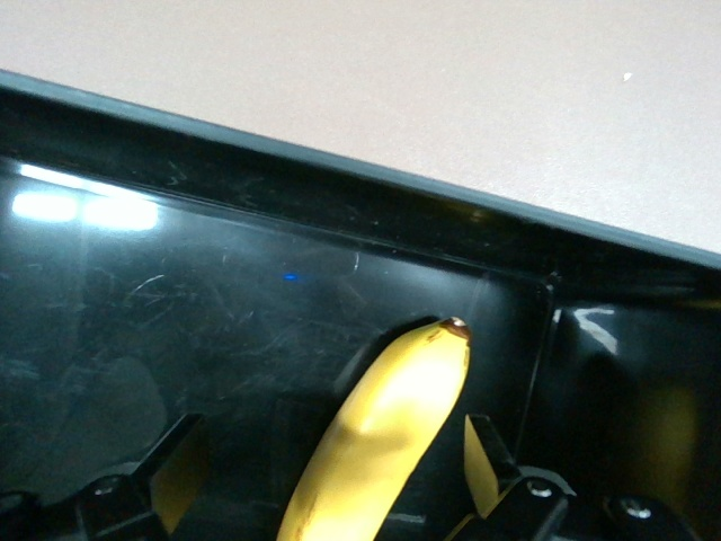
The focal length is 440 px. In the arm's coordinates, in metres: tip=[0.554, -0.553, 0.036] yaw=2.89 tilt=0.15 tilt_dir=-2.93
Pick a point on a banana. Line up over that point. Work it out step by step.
Banana: pixel (389, 433)
Spot straight below the gripper: (335, 435)
Error right in the image ≈ 0.020 m
Error up in the image ≈ 0.002 m
Image right, in the arm's axes = (cos(yaw), sin(yaw)) = (cos(2.89), sin(2.89)) = (-0.969, 0.249)
Image up, in the arm's axes = (-sin(yaw), cos(yaw)) = (-0.249, -0.969)
Move = error right × image right + error up × image up = 0.020 × (-0.969, 0.249) + 0.002 × (-0.249, -0.969) = (-0.020, 0.003) m
Target = tip + move = (0.554, -0.553) + (-0.020, 0.003) = (0.534, -0.550) m
Distance to move = √((-0.020)² + 0.003²) = 0.02022 m
Lined up before the move (within 0.02 m)? 0.02022 ≥ 0.02, so no
